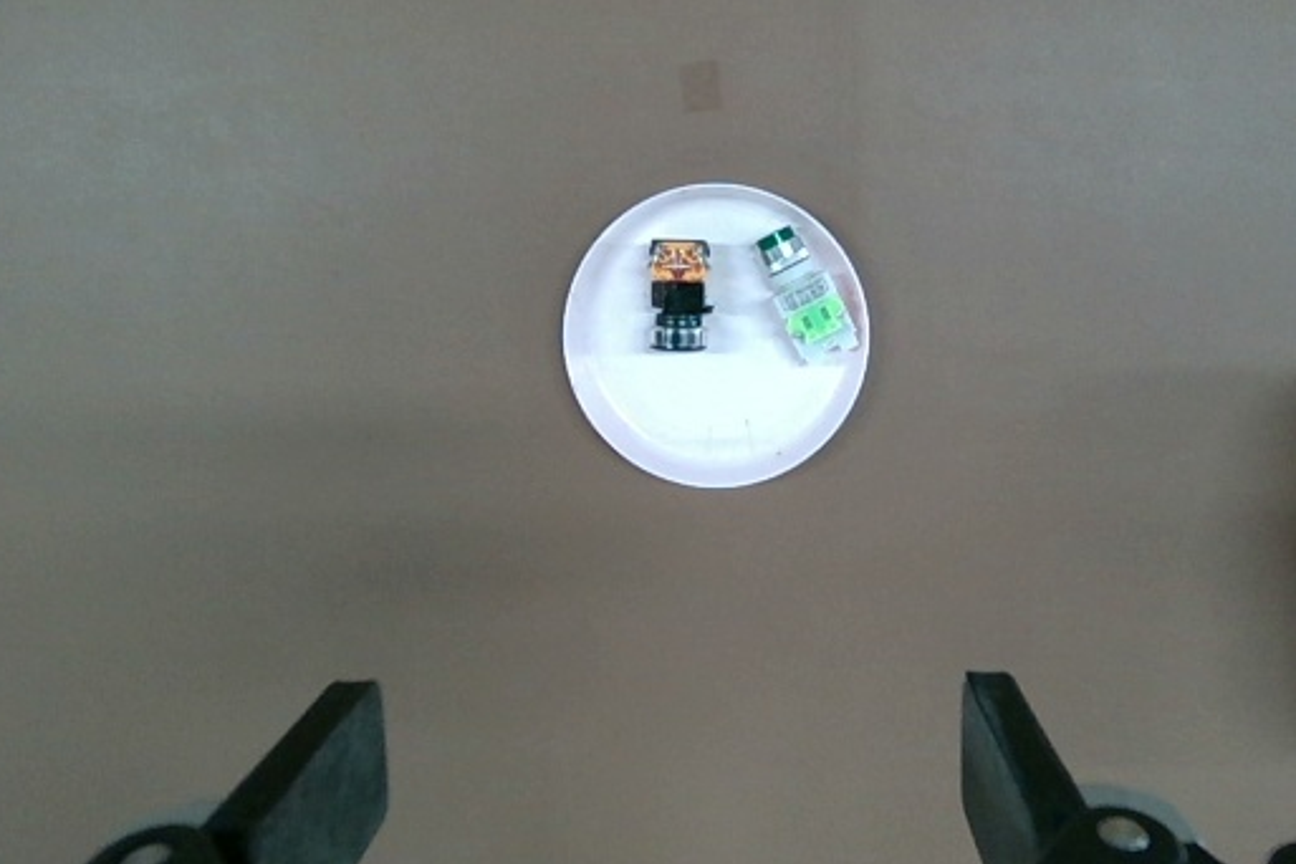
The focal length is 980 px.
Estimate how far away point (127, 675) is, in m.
0.626
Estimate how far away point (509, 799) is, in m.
0.634
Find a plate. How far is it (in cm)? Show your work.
Location: (736, 413)
Opposite edges: (717, 183), (717, 486)
Apparent size = 486 - 183 = 303 px
Real size ~ 18.5 cm
Distance = focal length * real size / apparent size = 980 * 18.5 / 303 = 59.8 cm
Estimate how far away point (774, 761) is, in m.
0.631
